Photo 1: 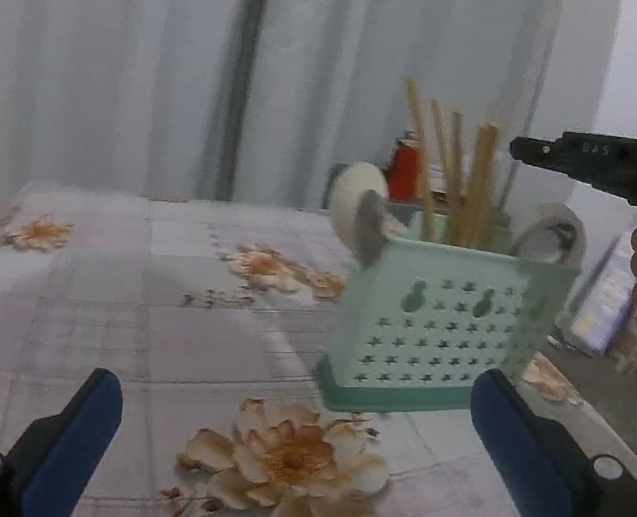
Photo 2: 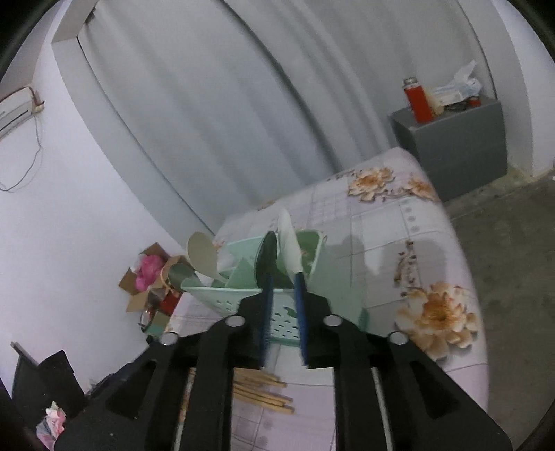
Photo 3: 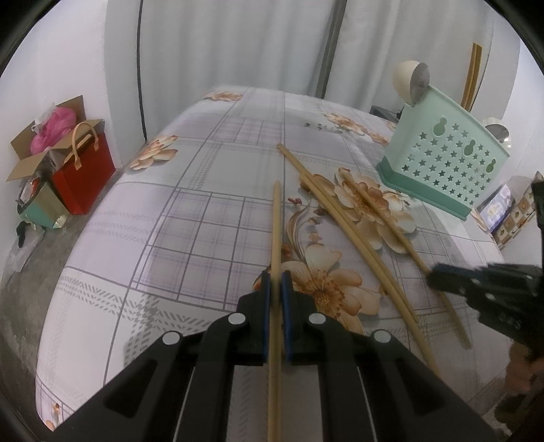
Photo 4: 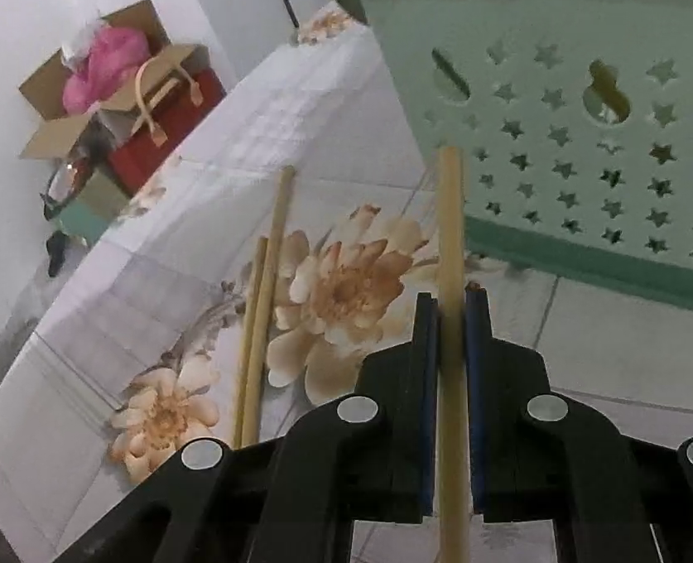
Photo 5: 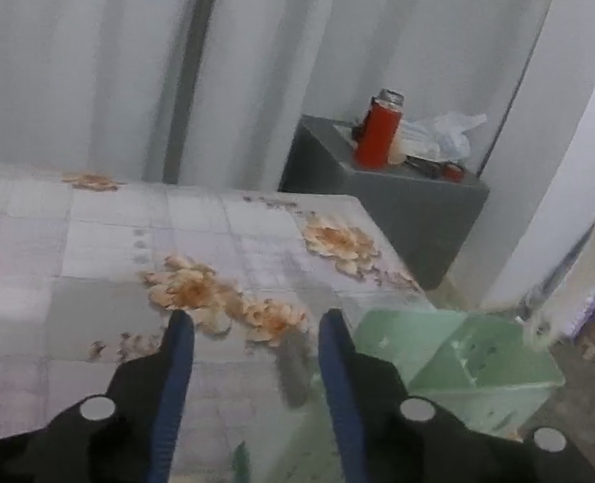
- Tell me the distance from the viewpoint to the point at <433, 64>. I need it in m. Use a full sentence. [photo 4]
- The point at <433, 64> sits 0.169 m from the camera.
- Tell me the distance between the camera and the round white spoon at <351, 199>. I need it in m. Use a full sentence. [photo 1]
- The depth of the round white spoon at <351, 199> is 0.278 m.
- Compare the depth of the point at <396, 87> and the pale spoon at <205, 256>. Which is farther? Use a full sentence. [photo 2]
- Given the point at <396, 87> and the pale spoon at <205, 256>, the farther one from the lens is the point at <396, 87>.
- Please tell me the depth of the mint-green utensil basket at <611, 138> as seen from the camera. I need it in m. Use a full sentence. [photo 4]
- From the lens, the mint-green utensil basket at <611, 138> is about 0.145 m away.
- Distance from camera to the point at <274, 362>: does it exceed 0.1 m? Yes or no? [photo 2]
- Yes.
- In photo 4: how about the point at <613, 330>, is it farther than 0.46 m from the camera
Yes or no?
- No.
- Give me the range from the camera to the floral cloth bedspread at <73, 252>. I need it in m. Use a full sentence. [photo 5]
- From the look of it, the floral cloth bedspread at <73, 252> is 0.415 m from the camera.
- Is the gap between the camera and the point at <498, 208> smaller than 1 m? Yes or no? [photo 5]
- No.
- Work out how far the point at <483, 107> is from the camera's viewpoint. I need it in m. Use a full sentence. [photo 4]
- Along the camera's viewing axis, the point at <483, 107> is 0.171 m out.
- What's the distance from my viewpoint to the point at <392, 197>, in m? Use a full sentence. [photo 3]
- Measured from the camera, the point at <392, 197> is 0.222 m away.
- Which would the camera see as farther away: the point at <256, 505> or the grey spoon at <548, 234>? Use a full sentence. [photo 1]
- Seen from the camera, of the point at <256, 505> and the grey spoon at <548, 234> the further one is the grey spoon at <548, 234>.
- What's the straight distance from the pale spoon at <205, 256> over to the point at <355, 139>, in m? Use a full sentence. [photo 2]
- Measured point to point, the pale spoon at <205, 256> and the point at <355, 139> are 0.863 m apart.
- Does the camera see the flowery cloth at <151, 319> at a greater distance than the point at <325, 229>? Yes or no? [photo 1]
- No.
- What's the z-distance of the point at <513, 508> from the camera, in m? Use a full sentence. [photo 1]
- The distance from the camera to the point at <513, 508> is 0.252 m.
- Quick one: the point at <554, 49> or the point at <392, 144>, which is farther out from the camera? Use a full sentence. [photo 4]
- Between the point at <392, 144> and the point at <554, 49>, the one lying at greater depth is the point at <392, 144>.
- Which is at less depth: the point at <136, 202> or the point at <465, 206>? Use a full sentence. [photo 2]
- Looking at the point at <136, 202> and the point at <465, 206>, what sits nearer the lens is the point at <465, 206>.
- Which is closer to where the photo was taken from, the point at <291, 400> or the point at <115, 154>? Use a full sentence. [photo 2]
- Of the two, the point at <291, 400> and the point at <115, 154>, the one nearest the camera is the point at <291, 400>.
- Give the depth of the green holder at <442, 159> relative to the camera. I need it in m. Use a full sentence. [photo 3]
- From the lens, the green holder at <442, 159> is about 0.185 m away.
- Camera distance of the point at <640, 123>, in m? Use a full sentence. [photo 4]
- The image puts the point at <640, 123> at a depth of 0.132 m.
